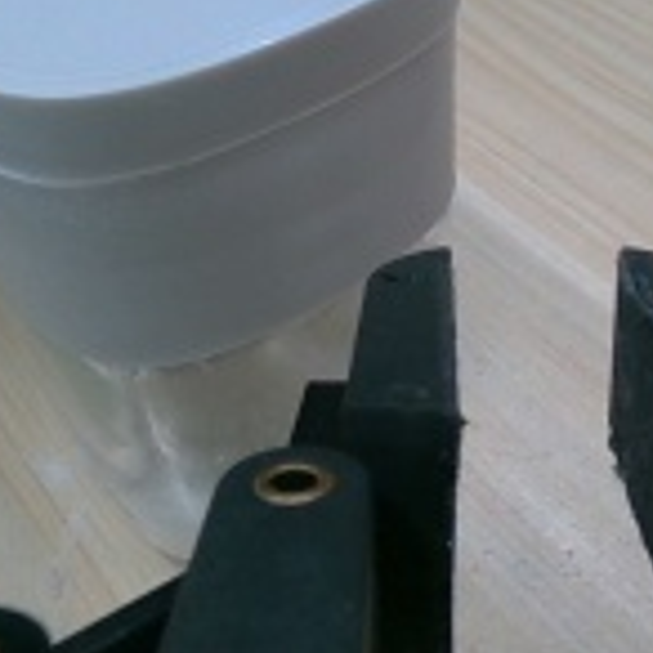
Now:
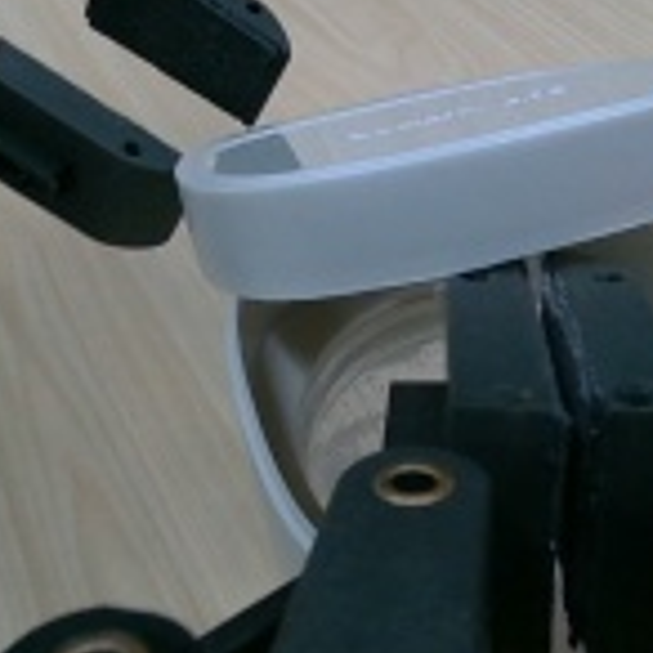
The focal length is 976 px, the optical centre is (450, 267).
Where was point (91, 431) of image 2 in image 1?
out of view
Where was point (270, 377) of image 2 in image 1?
moved
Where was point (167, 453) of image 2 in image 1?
out of view
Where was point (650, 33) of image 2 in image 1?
out of view
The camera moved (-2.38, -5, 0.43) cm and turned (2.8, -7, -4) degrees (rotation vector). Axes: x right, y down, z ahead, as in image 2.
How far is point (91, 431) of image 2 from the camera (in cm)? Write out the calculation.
Same point in image 1: out of view, so can't triangulate
Estimated depth ≈ 25.8 cm
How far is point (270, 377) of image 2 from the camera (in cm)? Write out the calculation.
Same point in image 1: it moved, so can't triangulate
Estimated depth ≈ 15.4 cm
